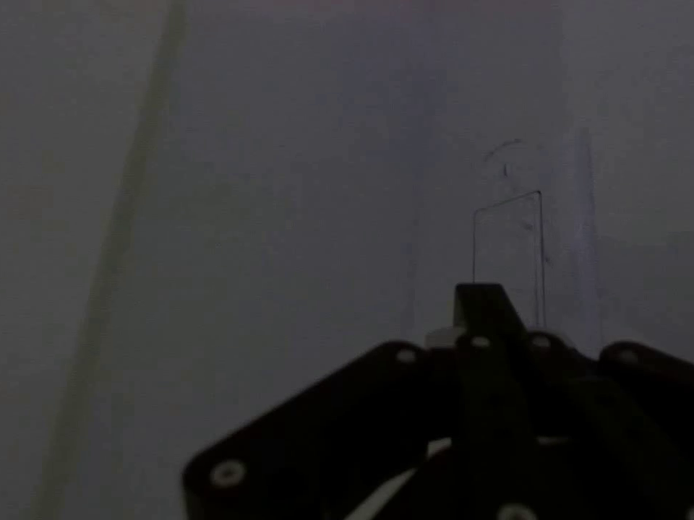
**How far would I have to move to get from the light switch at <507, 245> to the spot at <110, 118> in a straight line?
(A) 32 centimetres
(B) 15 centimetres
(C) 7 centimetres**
B

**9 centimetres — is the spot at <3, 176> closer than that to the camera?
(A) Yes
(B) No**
B

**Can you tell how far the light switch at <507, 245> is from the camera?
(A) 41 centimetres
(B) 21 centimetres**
B

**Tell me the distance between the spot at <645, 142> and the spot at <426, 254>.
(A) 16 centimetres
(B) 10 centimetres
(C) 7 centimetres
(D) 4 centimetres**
B

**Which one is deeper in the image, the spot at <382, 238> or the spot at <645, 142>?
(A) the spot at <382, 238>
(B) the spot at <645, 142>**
A

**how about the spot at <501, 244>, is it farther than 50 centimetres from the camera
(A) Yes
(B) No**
B

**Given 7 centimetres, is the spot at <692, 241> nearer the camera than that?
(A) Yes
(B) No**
B

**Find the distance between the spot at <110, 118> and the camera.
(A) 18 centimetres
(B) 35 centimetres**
A

